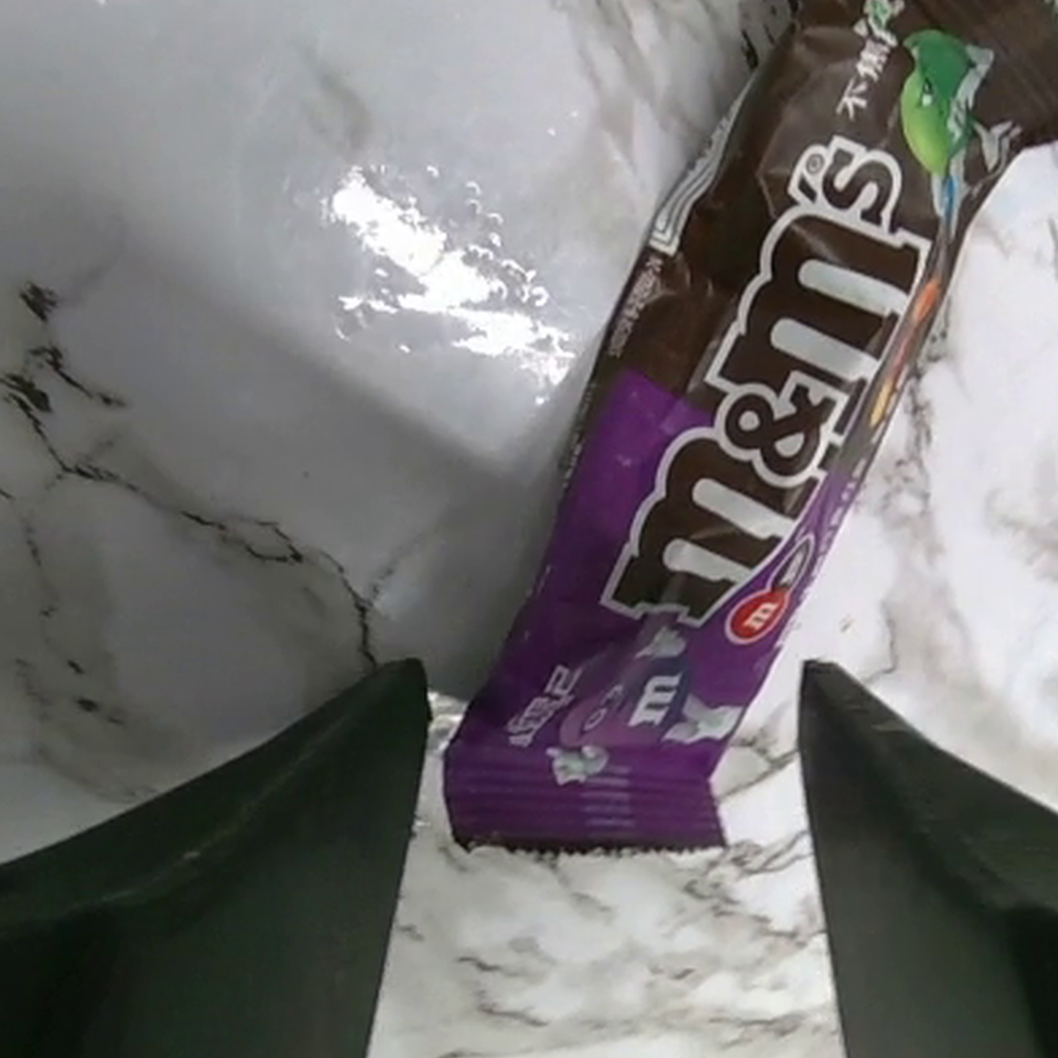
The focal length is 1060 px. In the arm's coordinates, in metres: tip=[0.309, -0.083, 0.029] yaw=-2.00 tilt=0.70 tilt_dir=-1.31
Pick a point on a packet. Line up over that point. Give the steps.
Packet: at (772, 320)
Going straight down, the gripper lands at: (592, 678)
Offset right in the image ≈ 0.027 m
Offset up in the image ≈ 0.050 m
Image right, in the arm's axes = (cos(yaw), sin(yaw)) = (cos(-2.00), sin(-2.00)) = (-0.416, -0.909)
Image up, in the arm's axes = (-sin(yaw), cos(yaw)) = (0.909, -0.416)
Move = offset right × image right + offset up × image up = 0.027 × (-0.416, -0.909) + 0.050 × (0.909, -0.416) = (0.034, -0.045) m
New position = tip + move = (0.309, -0.083) + (0.034, -0.045) = (0.343, -0.128) m
Length of the move = √(0.034² + (-0.045)²) = 0.056 m
Lined up before the move (within 0.02 m)? 0.056 ≥ 0.02, so no
